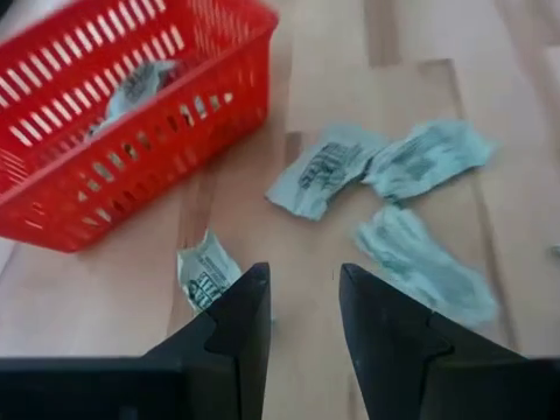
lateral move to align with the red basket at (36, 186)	97 millimeters to the left.
